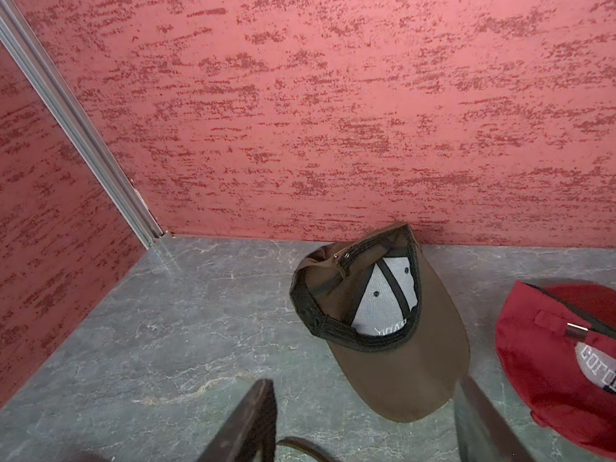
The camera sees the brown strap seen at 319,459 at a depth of 39.5cm.
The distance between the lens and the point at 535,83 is 35.7cm.
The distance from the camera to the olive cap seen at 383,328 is 48.2cm.
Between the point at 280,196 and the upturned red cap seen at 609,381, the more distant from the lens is the point at 280,196.
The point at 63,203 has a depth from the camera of 71.6cm.
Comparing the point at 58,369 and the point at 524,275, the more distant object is the point at 58,369.
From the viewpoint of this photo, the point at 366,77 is 43.6cm away.
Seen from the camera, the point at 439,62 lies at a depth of 38.7cm.
